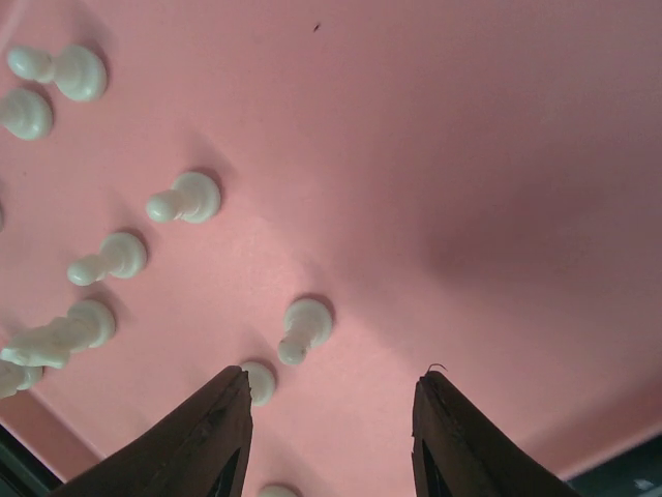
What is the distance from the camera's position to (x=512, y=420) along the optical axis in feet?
0.416

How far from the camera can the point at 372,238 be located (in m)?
0.121

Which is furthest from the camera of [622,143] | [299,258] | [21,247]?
[21,247]

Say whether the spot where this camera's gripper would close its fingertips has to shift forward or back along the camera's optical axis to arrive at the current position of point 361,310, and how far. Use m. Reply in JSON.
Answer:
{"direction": "forward", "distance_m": 0.032}

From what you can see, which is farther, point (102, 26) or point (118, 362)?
point (118, 362)

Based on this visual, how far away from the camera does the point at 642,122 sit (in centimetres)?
9.9

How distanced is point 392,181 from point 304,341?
0.052 metres

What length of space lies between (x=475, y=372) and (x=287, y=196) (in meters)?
0.079

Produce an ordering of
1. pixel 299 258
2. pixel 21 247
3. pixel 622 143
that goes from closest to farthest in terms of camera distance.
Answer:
1. pixel 622 143
2. pixel 299 258
3. pixel 21 247

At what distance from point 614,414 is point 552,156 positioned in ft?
0.251

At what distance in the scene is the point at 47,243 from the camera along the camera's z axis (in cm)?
14.5

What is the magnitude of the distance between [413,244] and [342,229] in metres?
0.021

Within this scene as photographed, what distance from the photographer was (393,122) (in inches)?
4.37

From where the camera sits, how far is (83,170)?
13.4cm

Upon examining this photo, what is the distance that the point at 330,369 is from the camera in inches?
5.34

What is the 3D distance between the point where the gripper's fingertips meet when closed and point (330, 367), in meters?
0.041

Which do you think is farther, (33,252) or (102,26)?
(33,252)

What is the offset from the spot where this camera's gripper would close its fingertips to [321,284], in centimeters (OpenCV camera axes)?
(-0.4, -2.2, 3.3)

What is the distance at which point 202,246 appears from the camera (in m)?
0.133

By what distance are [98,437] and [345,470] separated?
10.4cm

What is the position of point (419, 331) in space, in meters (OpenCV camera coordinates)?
(0.027, 0.026, 0.126)

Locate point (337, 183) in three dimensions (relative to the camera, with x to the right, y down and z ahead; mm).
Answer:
(2, -19, 119)

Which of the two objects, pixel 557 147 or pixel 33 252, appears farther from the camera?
pixel 33 252

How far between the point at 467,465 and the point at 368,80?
9.3 cm

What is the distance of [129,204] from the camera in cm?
13.4

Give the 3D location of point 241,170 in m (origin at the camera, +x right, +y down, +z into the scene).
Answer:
(-0.027, -0.024, 0.123)

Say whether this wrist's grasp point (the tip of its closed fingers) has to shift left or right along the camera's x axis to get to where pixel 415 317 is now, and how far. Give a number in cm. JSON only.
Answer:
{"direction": "right", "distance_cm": 2.5}
